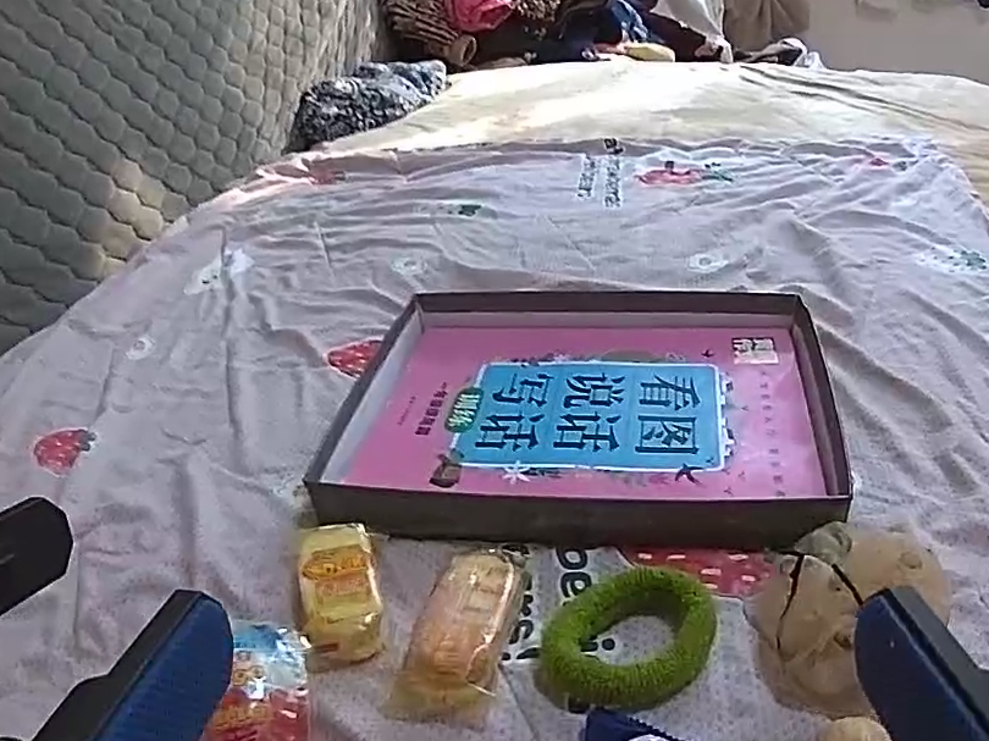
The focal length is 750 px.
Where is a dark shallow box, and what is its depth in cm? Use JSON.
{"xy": [575, 514], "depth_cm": 38.8}
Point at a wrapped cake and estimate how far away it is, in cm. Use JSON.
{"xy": [459, 629], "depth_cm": 31.7}
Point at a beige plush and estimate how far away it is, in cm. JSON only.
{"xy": [823, 623], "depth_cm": 28.5}
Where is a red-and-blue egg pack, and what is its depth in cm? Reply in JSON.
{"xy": [261, 702], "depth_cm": 26.2}
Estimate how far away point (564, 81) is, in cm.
153.6
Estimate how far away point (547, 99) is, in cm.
137.5
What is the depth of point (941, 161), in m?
0.881
